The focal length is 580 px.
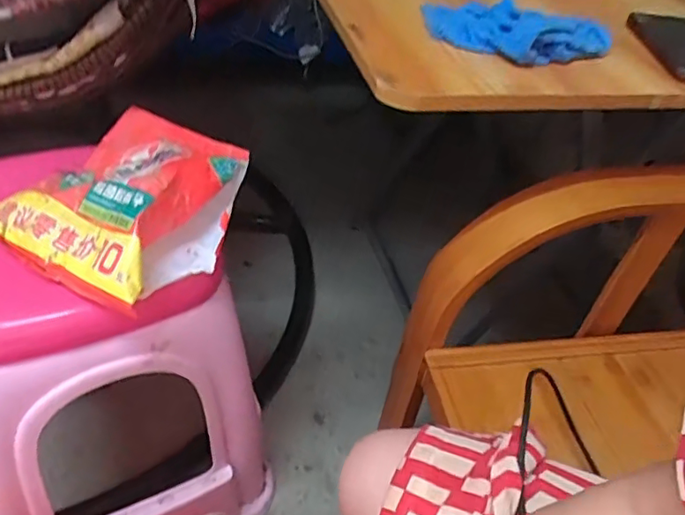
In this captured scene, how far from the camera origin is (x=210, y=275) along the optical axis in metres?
0.57

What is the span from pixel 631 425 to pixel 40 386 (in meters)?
0.62

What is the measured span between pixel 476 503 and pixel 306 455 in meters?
0.57

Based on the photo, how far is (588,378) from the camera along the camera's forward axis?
26.83 inches

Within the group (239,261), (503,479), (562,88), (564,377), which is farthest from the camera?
(239,261)

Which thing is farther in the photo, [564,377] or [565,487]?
[564,377]

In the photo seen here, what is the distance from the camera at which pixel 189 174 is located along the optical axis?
0.56m

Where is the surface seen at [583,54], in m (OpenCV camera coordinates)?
(0.226, -0.191, 0.555)

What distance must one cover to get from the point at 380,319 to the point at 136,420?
0.56 m

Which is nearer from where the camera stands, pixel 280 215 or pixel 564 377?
pixel 564 377

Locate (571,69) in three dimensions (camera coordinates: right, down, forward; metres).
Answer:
(0.211, -0.174, 0.545)

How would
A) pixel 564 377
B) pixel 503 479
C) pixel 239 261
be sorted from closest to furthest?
pixel 503 479, pixel 564 377, pixel 239 261

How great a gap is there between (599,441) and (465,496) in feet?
0.96

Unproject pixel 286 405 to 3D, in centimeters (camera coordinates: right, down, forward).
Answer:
(-9.6, 25.3, 98.6)

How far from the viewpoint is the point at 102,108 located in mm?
1427

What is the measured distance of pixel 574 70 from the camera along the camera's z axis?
0.55 metres

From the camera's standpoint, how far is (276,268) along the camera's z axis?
1.25 metres

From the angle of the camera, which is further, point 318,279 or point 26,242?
point 318,279

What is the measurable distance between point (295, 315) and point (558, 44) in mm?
843

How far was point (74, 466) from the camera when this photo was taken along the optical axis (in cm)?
87.3

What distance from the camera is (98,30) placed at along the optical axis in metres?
0.59

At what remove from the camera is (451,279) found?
644mm

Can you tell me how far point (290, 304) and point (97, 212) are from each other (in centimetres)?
73.4
